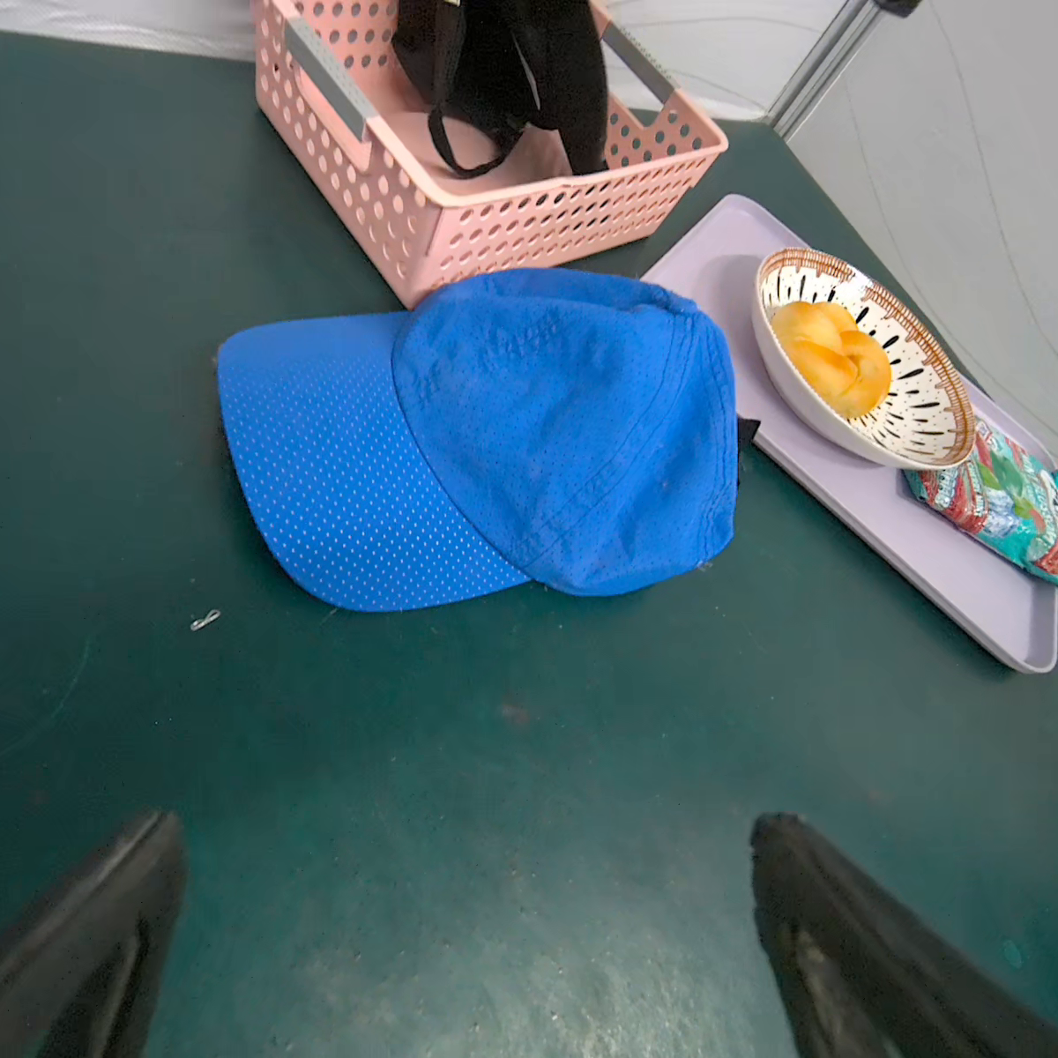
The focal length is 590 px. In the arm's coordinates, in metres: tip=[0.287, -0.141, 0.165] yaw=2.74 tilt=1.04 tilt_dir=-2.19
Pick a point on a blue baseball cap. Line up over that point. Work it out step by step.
Blue baseball cap: at (480, 441)
Going straight down, the gripper lands at: (323, 872)
Gap right in the image: about 0.045 m
Gap up in the image: about 0.159 m
Image right, in the arm's axes = (cos(yaw), sin(yaw)) = (cos(2.74), sin(2.74)) = (-0.920, 0.391)
Image up, in the arm's axes = (-sin(yaw), cos(yaw)) = (-0.391, -0.920)
Move = gap right * image right + gap up * image up = 0.045 * (-0.920, 0.391) + 0.159 * (-0.391, -0.920) = (-0.104, -0.129) m
Target = tip + move = (0.287, -0.141) + (-0.104, -0.129) = (0.183, -0.270) m
Distance to move = sqrt((-0.104)^2 + (-0.129)^2) = 0.166 m
Lined up before the move (within 0.02 m)? 0.166 >= 0.02, so no
